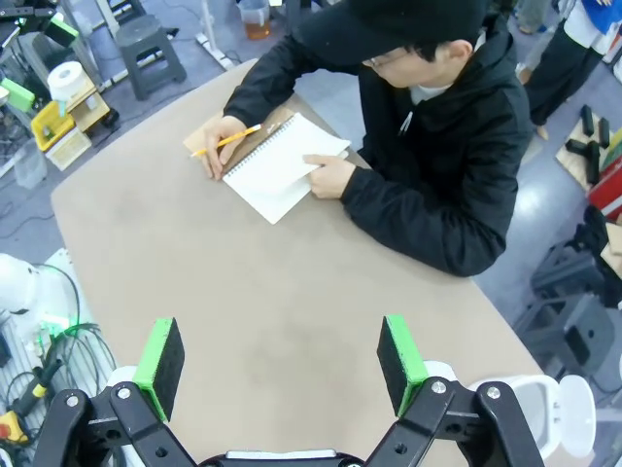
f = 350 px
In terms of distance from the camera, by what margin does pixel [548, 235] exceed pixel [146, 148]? approx. 90.2 cm
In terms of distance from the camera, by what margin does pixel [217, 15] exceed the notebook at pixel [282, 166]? approx. 140.9 cm
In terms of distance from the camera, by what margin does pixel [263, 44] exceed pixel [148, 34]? approx. 43.5 cm
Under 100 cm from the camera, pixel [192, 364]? yes
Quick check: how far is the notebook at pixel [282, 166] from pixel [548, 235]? approx. 161.6 cm
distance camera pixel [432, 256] approx. 56.0 cm
